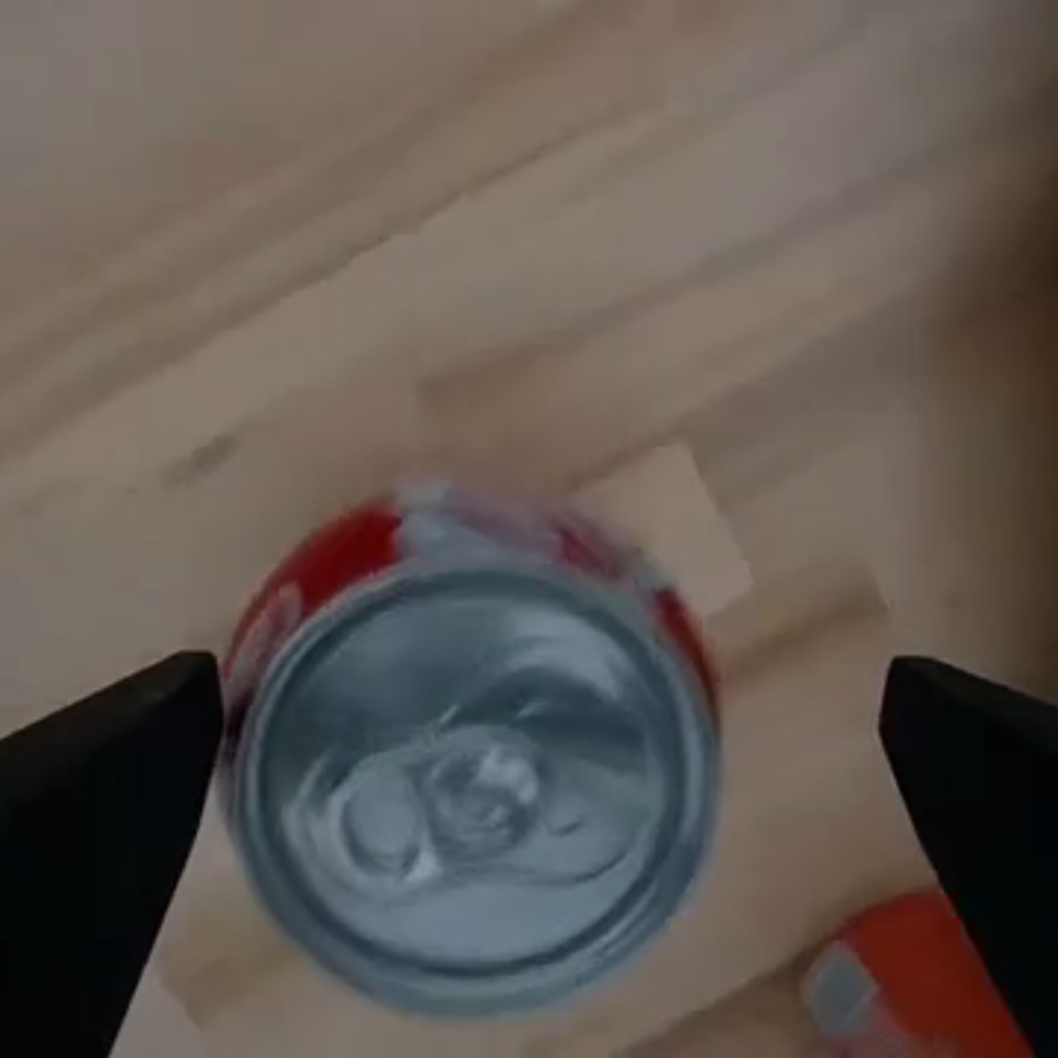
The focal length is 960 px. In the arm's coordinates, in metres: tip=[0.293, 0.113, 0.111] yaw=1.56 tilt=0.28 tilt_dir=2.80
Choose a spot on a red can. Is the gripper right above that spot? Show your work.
Red can: pixel (477, 756)
Where the gripper would land: (561, 703)
Gap right in the picture ≈ -0.010 m
Gap up in the picture ≈ -0.004 m
Picture right, in the arm's axes = (cos(yaw), sin(yaw)) = (cos(1.56), sin(1.56)) = (0.011, 1.000)
Picture up, in the arm's axes = (-sin(yaw), cos(yaw)) = (-1.000, 0.011)
Move = gap right * picture right + gap up * picture up = -0.010 * (0.011, 1.000) + (-0.004) * (-1.000, 0.011) = (0.004, -0.010) m
New position = tip + move = (0.293, 0.113) + (0.004, -0.010) = (0.297, 0.103) m
Length of the move = sqrt(0.004^2 + (-0.010)^2) = 0.011 m
Lined up (within 0.02 m)? 0.011 < 0.02, so yes
